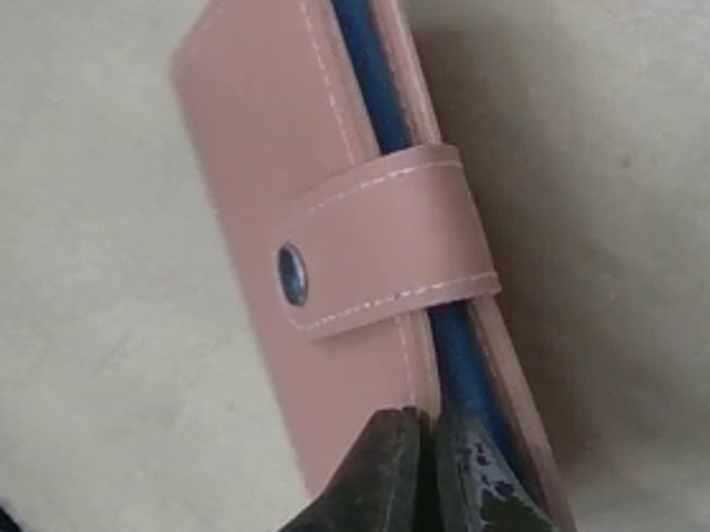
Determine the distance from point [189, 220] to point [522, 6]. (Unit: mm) Best guess: 97 mm.
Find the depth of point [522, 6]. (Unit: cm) Depth: 18.6 cm.
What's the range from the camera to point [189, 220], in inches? Somewhere near 9.8 in.
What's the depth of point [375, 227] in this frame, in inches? Roughly 6.0 in.
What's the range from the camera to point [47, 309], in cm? Roughly 28.9 cm.
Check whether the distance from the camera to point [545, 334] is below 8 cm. No.
